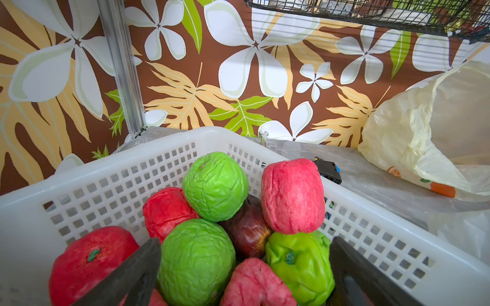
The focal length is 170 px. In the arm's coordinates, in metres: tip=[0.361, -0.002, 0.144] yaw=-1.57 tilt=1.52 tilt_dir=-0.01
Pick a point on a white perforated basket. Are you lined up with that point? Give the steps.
White perforated basket: at (159, 148)
Where the gripper would land if lowered vertically: (234, 300)
Offset right in the picture ≈ -0.104 m
Offset up in the picture ≈ 0.133 m
Picture right, in the arm's axes = (cos(yaw), sin(yaw)) = (cos(-1.57), sin(-1.57)) = (0.001, -1.000)
Picture up, in the arm's axes = (-sin(yaw), cos(yaw)) = (1.000, 0.001)
Move = offset right · picture right + offset up · picture up = -0.104 · (0.001, -1.000) + 0.133 · (1.000, 0.001) = (0.133, 0.104) m
New position = tip + move = (0.361, -0.002) + (0.133, 0.104) = (0.494, 0.102) m
Length of the move = √(0.133² + 0.104²) = 0.169 m
Lined up (within 0.02 m)? 0.169 ≥ 0.02, so no
